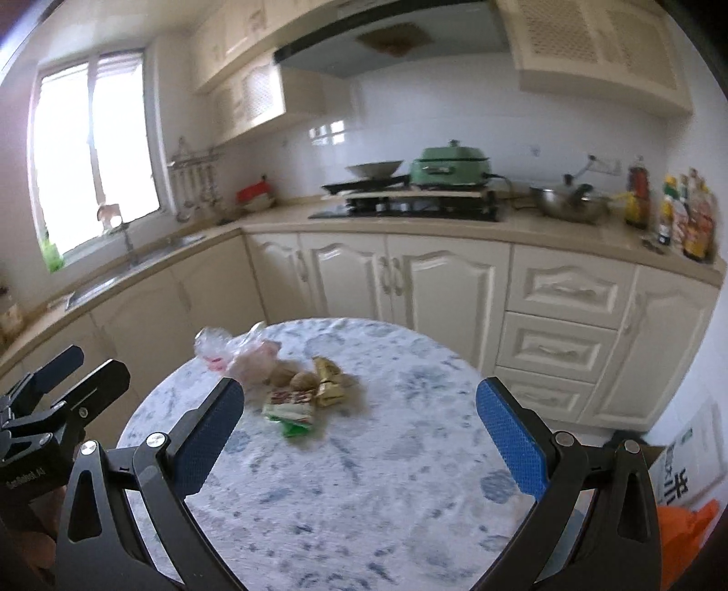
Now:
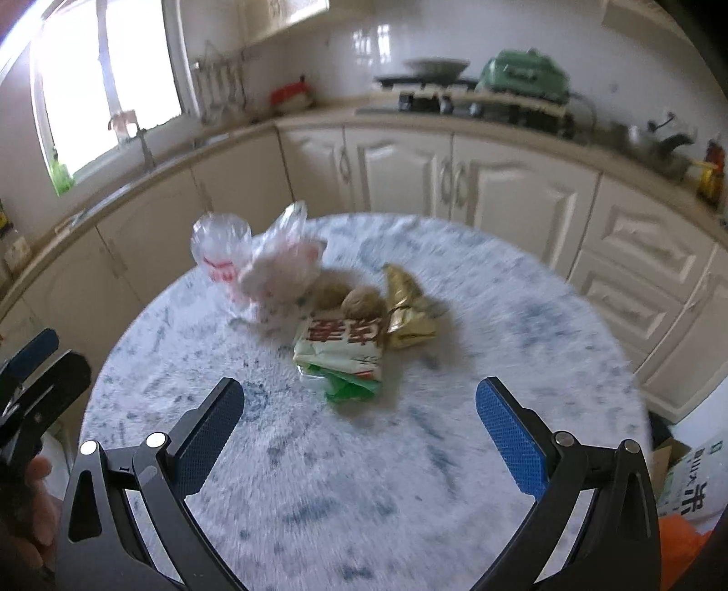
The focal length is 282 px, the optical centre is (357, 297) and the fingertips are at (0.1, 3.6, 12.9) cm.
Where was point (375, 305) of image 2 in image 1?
[309, 382]
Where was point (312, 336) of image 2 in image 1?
[273, 402]
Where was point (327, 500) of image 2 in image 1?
[284, 488]
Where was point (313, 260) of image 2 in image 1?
[273, 356]
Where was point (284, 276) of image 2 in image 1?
[255, 367]
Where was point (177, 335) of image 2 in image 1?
[184, 405]
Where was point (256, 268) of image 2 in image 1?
[237, 362]
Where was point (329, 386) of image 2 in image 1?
[284, 428]
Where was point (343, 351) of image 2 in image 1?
[291, 408]
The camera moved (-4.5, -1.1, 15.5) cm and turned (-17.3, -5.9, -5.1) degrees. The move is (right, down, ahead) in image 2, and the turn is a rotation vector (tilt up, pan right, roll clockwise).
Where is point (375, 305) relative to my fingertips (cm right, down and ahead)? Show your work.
Same point in image 1: (309, 382)
Lens distortion: too large to triangulate
Depth by eye ≈ 23.3 cm
Right of the camera = (x - centre x) * depth / focal length = (375 - 357) * 23.3 / 282 = 1.5 cm
Down from the camera = (y - centre y) * depth / focal length = (305 - 297) * 23.3 / 282 = 0.7 cm
Offset = (right, down, depth) - fingertips = (1.5, 0.7, 23.3) - (0.1, 3.6, 12.9) = (1.4, -2.9, 10.4) cm
Between the fingers? no
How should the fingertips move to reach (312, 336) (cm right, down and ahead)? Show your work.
Same point in image 1: (273, 402)
Lens distortion: too large to triangulate
Depth by eye ≈ 21.6 cm
Right of the camera = (x - centre x) * depth / focal length = (312 - 357) * 21.6 / 282 = -3.4 cm
Down from the camera = (y - centre y) * depth / focal length = (336 - 297) * 21.6 / 282 = 3.0 cm
Offset = (right, down, depth) - fingertips = (-3.4, 3.0, 21.6) - (0.1, 3.6, 12.9) = (-3.5, -0.6, 8.7) cm
Between the fingers? no
